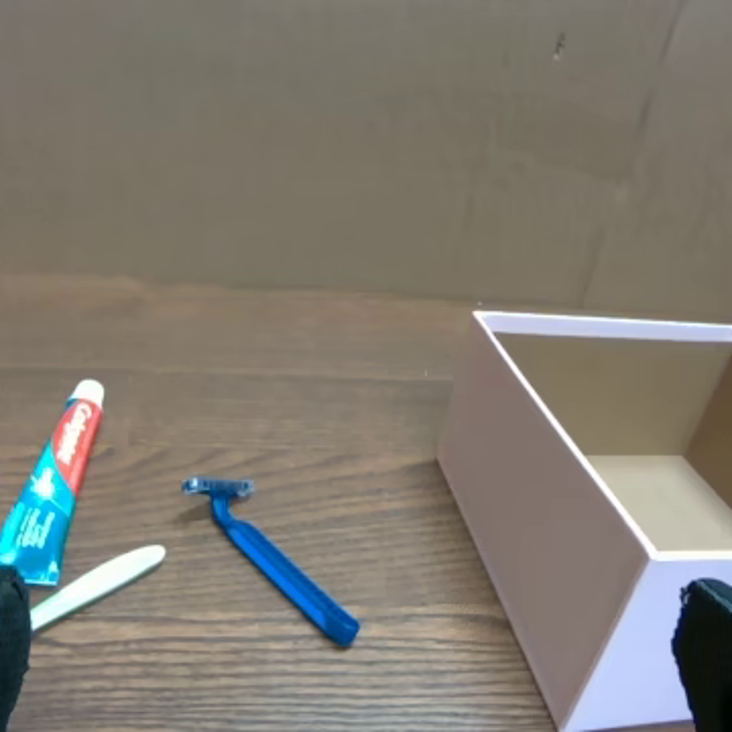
The gripper-frame move from the fingertips to the blue razor near <318, 606> is 0.018 m to the left, 0.154 m down and 0.148 m forward.
From the lens, the toothpaste tube near <27, 545> is about 0.295 m away.
To center on the toothpaste tube near <27, 545>, the arm must translate left.
